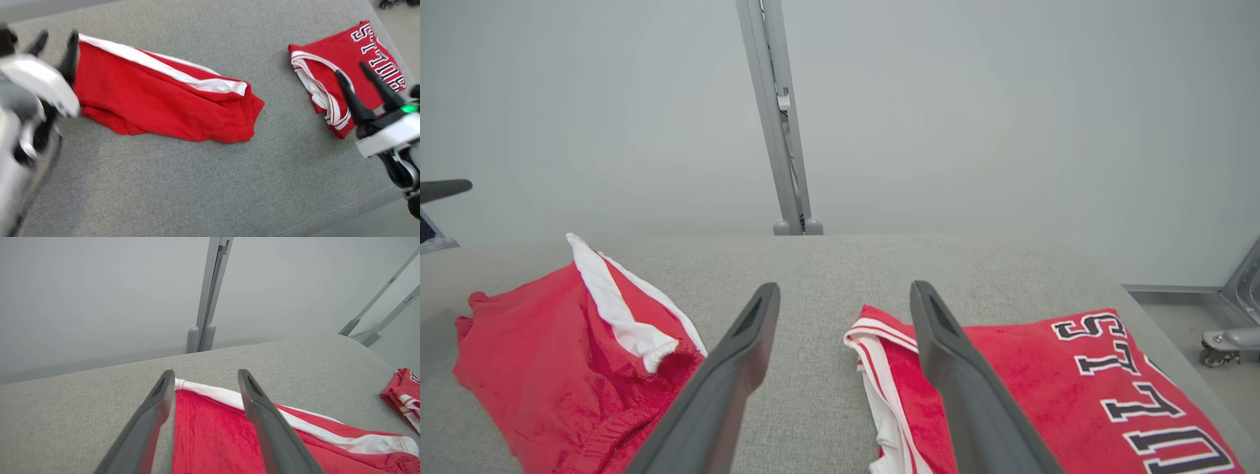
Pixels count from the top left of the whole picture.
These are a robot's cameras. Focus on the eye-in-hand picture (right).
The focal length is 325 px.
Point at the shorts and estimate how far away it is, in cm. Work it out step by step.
Pixel: (551, 349)
Edges: (506, 440), (628, 271)
Apparent span = √((628 - 506)² + (440 - 271)²) = 208 px
Physical span ≈ 15.5 cm
Depth = focal length × physical span / apparent span = 325 × 15.5 / 208 = 24.2 cm
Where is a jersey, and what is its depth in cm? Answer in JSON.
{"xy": [1043, 381], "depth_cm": 19.8}
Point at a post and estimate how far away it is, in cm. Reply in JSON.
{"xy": [778, 131], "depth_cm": 60.2}
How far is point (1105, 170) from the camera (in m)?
0.569
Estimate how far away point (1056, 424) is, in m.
0.177
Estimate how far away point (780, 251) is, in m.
0.398
